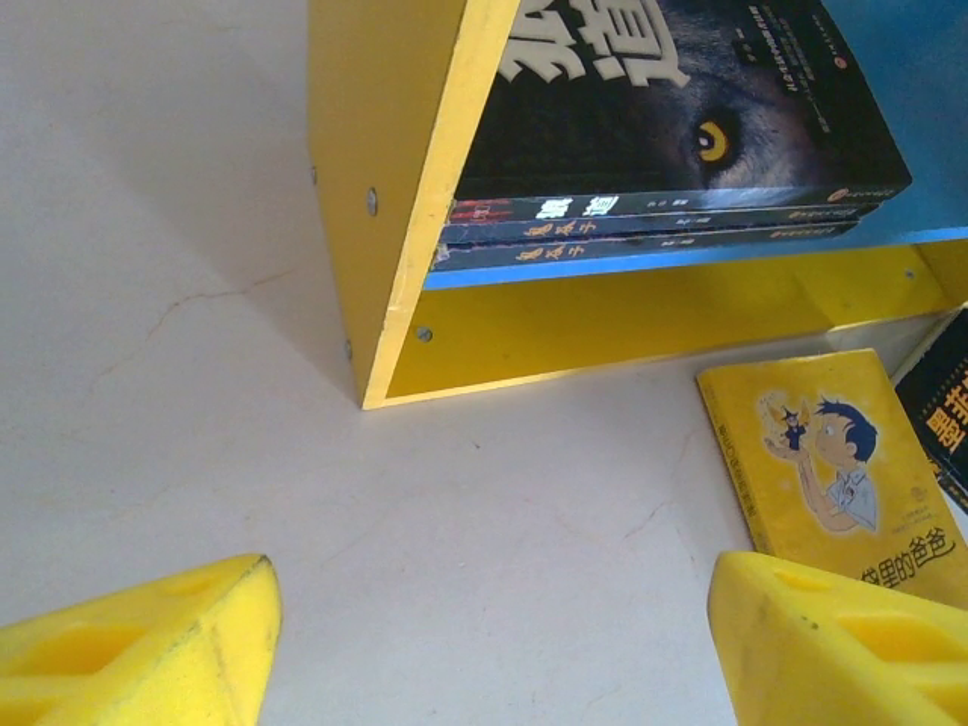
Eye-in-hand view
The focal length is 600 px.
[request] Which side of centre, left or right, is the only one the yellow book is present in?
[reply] Right.
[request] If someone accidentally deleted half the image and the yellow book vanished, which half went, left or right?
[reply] Right.
